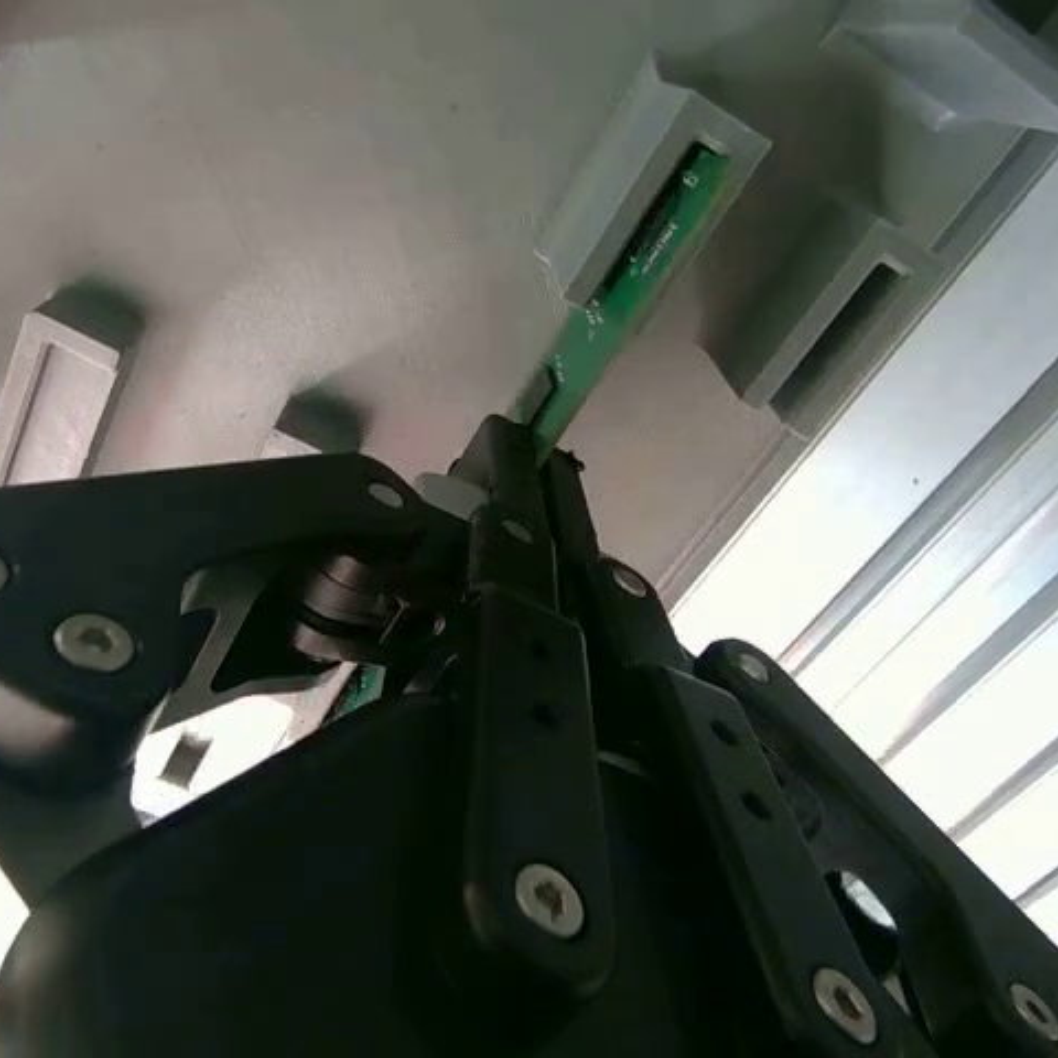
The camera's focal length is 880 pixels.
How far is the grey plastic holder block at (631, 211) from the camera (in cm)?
12.6
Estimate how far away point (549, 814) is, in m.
0.073
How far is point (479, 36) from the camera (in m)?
0.142
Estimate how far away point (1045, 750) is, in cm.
22.9
